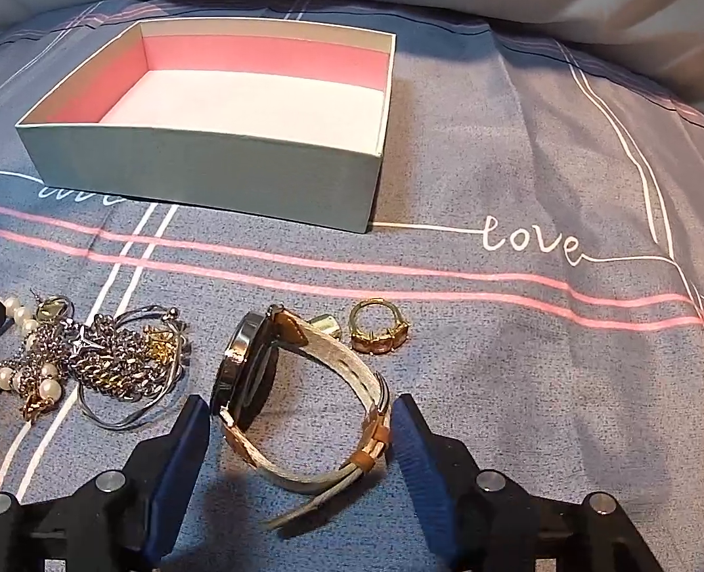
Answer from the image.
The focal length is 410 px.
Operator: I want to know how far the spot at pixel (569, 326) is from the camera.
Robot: 16.8 cm
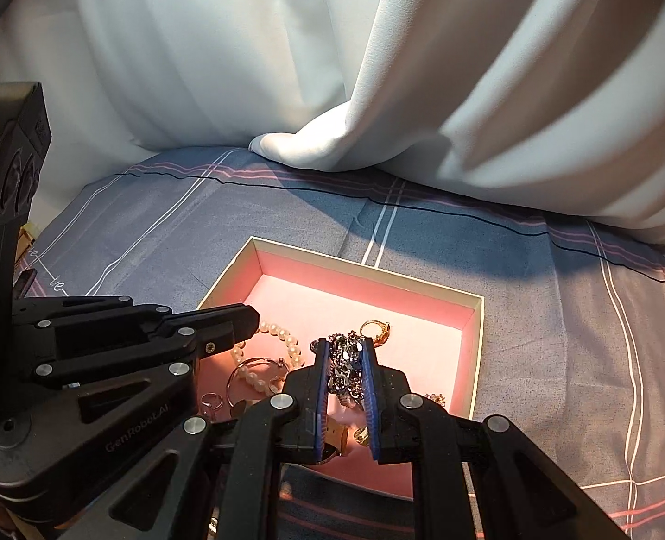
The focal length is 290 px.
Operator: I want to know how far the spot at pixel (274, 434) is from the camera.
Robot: 6.6 cm
